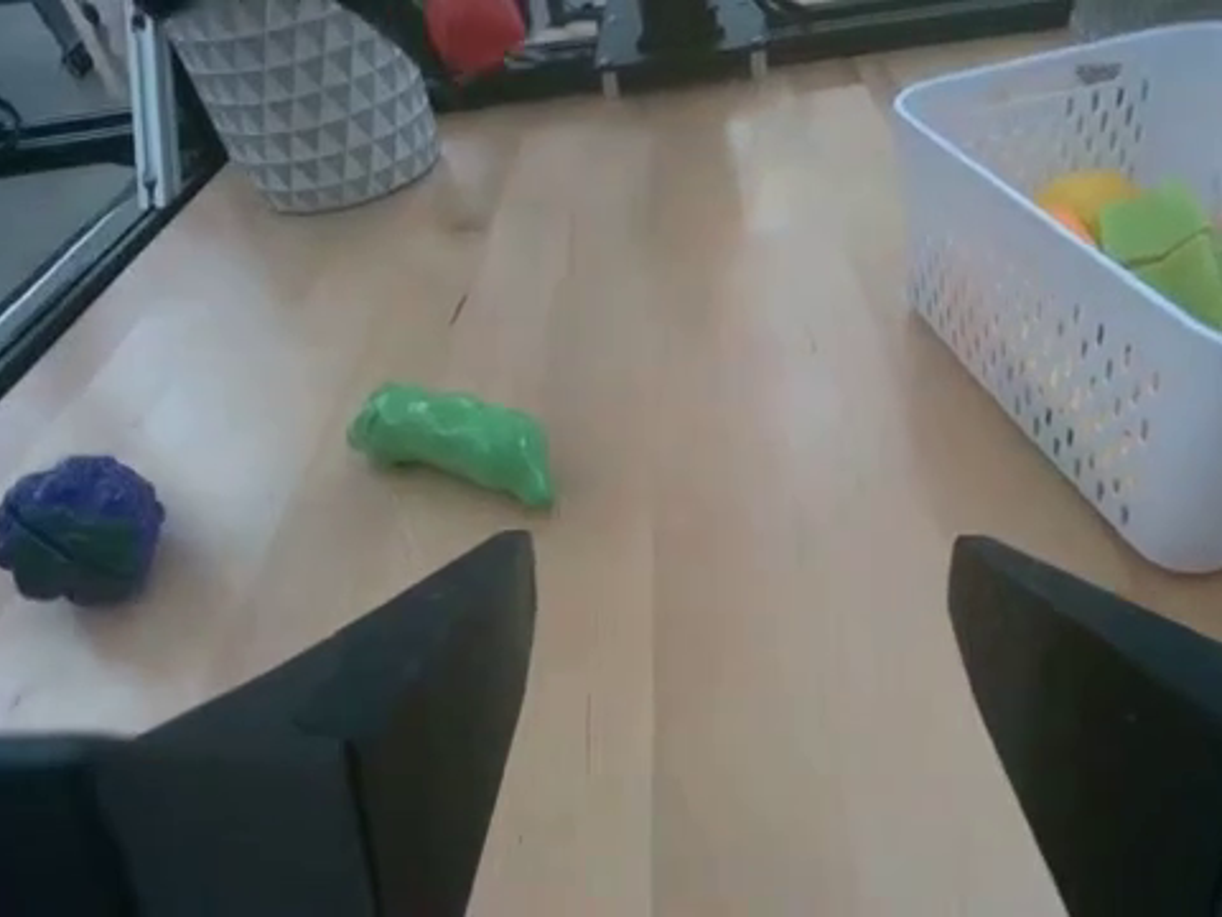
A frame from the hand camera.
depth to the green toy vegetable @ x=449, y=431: 298mm
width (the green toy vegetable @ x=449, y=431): 28mm
